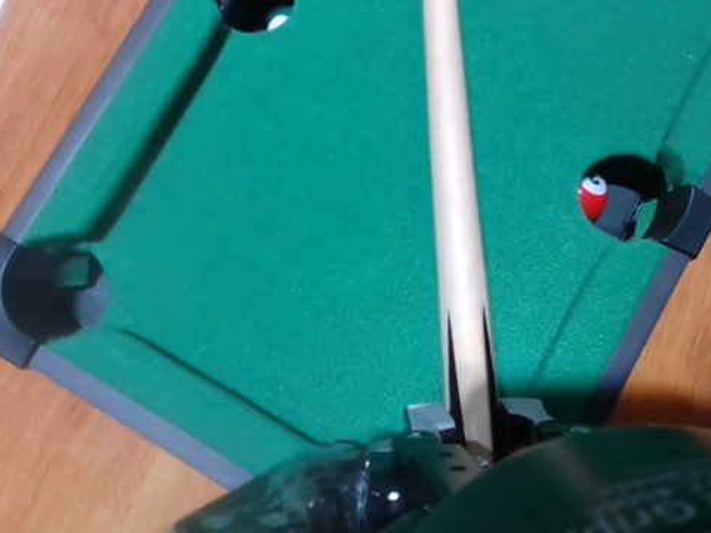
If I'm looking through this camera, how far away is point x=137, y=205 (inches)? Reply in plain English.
It's 10.7 in away.

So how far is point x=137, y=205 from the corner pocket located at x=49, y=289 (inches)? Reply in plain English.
Roughly 2.1 in.

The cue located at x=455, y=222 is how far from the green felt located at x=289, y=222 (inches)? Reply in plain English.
The distance is about 4.1 in.

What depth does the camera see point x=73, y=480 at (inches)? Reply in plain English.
Close to 12.3 in.

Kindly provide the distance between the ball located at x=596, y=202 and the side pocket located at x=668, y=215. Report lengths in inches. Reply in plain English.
1.6 in or so.

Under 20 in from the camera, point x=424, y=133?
Yes

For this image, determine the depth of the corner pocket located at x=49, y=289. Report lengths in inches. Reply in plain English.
That's 11.0 in.

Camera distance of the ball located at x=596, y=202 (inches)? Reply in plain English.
Its depth is about 11.6 in.

